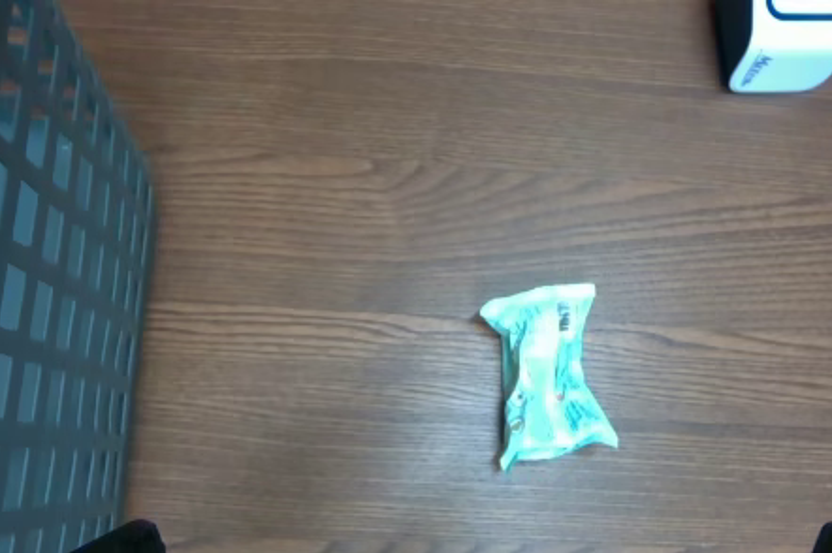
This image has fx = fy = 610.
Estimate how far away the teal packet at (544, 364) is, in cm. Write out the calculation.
Actual span ≈ 12.0 cm
Edge pixels: (533, 290), (559, 455)
Apparent span = √((559 - 533)² + (455 - 290)²) = 167 px
Depth = focal length · actual span / apparent span = 610 · 12.0 / 167 = 43.8 cm
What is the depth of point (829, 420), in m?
0.472
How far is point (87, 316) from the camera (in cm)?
32.4
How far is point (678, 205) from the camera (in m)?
0.495
